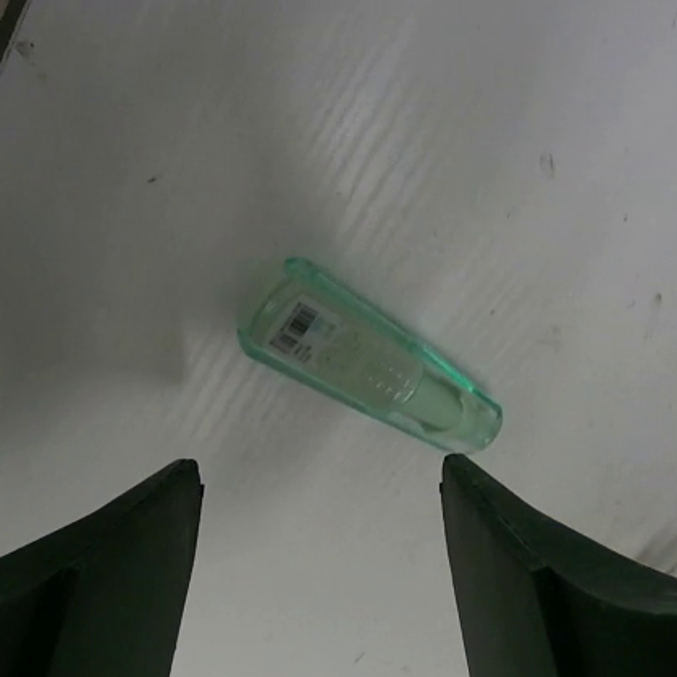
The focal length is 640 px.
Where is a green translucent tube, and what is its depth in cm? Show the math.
Pixel: (369, 357)
Endpoints: (348, 406), (405, 325)
Size in the image = sqrt((405 - 348)^2 + (406 - 325)^2) = 99 px
Real size ≈ 2.7 cm
Depth = focal length * real size / size in the image = 640 * 2.7 / 99 = 17.5 cm
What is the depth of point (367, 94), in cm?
14.6
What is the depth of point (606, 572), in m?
0.08
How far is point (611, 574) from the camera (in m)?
0.08
